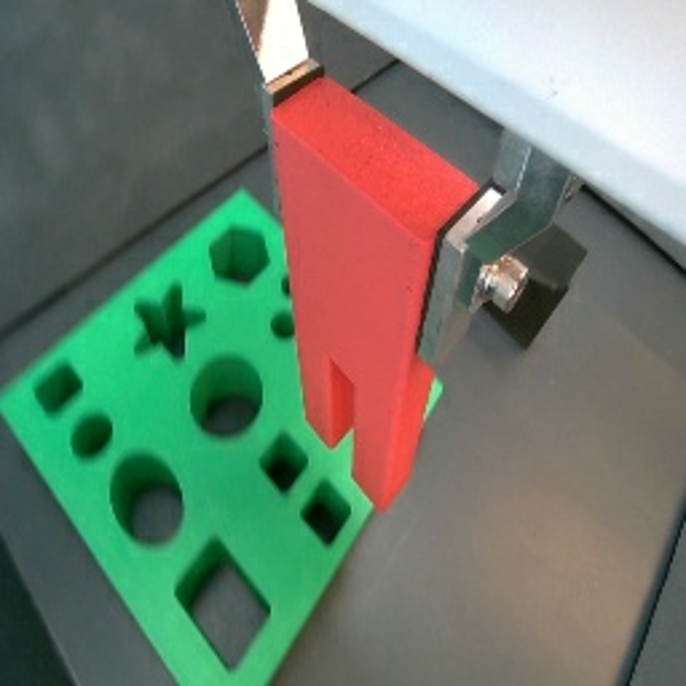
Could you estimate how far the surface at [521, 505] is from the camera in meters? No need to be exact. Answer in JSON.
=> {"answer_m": 0.35}
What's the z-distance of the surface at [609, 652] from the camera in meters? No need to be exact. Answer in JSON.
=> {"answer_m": 0.31}
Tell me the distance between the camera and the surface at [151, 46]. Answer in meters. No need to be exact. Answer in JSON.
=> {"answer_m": 0.40}
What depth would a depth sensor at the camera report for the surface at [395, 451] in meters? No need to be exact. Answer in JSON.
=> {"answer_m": 0.18}
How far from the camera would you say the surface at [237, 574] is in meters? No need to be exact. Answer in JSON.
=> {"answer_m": 0.30}
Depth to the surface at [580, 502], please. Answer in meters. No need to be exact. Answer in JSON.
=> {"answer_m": 0.36}
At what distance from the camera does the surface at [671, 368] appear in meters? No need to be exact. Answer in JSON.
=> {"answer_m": 0.43}
